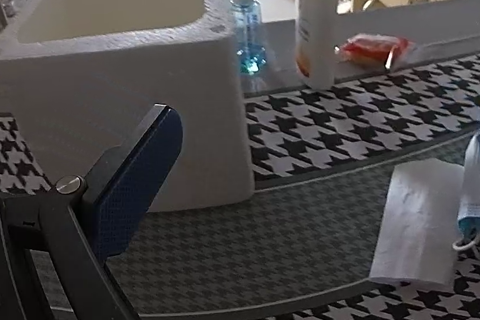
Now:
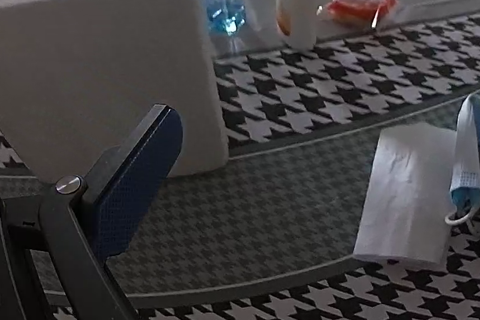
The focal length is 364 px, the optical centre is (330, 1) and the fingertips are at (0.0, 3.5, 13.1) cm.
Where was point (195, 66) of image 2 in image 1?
[228, 113]
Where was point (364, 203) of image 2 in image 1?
[379, 232]
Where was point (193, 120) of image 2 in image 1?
[225, 158]
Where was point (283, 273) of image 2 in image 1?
[305, 295]
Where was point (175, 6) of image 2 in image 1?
[215, 61]
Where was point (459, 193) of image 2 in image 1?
[466, 222]
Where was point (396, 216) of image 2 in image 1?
[408, 243]
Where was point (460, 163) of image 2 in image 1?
[467, 195]
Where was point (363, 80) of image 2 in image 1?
[378, 118]
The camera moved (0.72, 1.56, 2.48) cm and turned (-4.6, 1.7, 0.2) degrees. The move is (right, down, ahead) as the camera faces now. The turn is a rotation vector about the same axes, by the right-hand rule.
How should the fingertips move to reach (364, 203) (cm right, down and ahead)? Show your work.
Match in image 1: (379, 232)
Lens distortion: too large to triangulate
Depth by eye ≈ 23.0 cm
Right of the camera ≈ 2.4 cm
Down from the camera ≈ 14.4 cm
From the fingertips = (right, down, depth) − fingertips = (2.4, 14.4, 23.0) − (0.0, 3.5, 13.1) = (2.4, 10.9, 9.9) cm
Between the fingers? no
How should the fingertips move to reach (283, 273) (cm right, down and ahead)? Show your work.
Match in image 1: (305, 295)
Lens distortion: too large to triangulate
Depth by eye ≈ 17.8 cm
Right of the camera ≈ -2.9 cm
Down from the camera ≈ 16.9 cm
From the fingertips = (right, down, depth) − fingertips = (-2.9, 16.9, 17.8) − (0.0, 3.5, 13.1) = (-2.9, 13.4, 4.7) cm
Between the fingers? no
